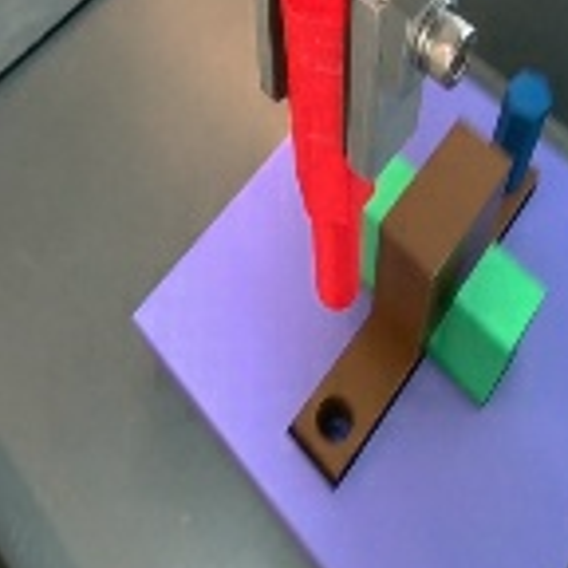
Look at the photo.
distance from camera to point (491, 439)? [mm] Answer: 312
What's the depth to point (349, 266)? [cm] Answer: 18.1
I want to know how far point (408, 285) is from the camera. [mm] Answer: 278
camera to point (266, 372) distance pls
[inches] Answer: 13.1
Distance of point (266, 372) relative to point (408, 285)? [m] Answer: 0.092
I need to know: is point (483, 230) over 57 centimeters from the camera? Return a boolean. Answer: false
